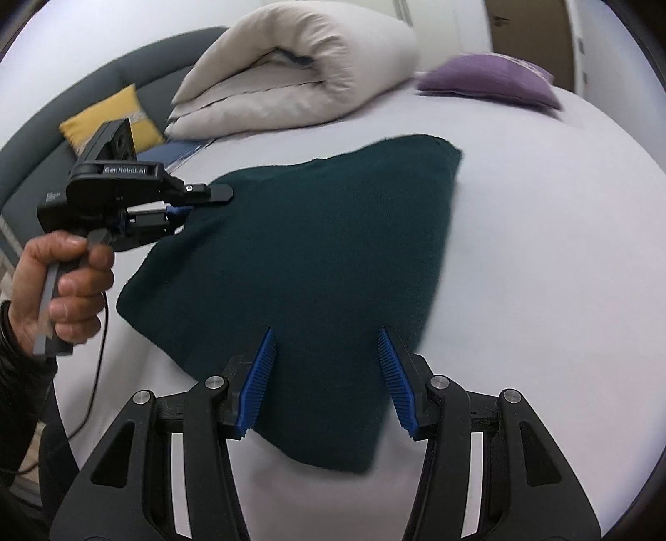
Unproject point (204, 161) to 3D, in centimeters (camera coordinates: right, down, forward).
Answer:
(-35.1, -30.1, 62.3)

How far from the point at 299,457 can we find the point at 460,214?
247 millimetres

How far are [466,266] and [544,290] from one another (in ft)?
0.239

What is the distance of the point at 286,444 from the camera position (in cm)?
11.2

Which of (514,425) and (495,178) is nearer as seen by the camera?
(514,425)

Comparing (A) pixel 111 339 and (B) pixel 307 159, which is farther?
(B) pixel 307 159

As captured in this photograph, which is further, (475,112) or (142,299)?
(475,112)

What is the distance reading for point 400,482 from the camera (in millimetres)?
100

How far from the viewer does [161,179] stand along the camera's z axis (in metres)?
0.170

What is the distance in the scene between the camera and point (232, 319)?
152 mm

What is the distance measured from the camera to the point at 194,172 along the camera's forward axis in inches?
23.04

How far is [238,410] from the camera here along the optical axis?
0.209 ft

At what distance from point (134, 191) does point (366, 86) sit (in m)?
0.505

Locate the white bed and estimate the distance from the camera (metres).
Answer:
(541,271), 0.165 metres

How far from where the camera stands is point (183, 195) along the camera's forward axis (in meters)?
0.188

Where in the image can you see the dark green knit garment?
(315,257)

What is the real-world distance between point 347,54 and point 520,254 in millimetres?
469

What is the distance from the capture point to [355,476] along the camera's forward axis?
110 millimetres

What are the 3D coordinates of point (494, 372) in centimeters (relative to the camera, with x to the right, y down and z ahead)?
(10.6, 6.7, 13.2)
